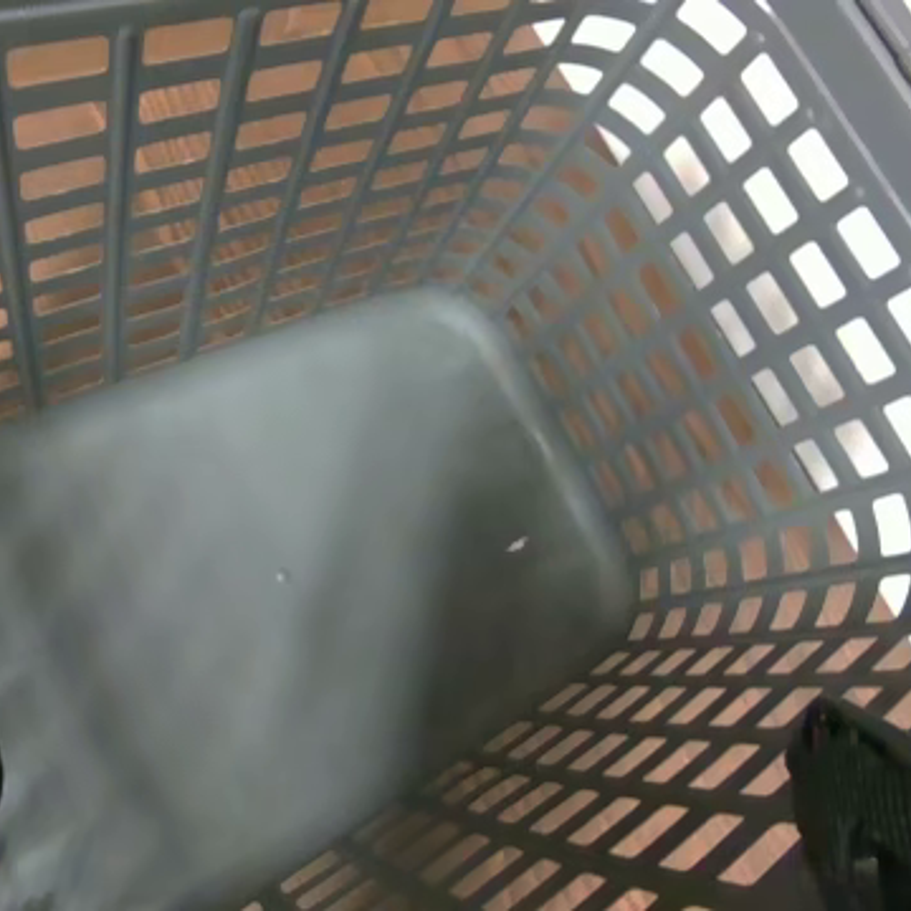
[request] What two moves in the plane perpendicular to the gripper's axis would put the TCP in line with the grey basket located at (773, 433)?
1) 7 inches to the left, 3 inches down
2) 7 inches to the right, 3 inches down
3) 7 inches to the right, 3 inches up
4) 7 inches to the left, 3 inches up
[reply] 2
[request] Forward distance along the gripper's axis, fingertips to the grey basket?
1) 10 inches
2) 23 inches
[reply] 1
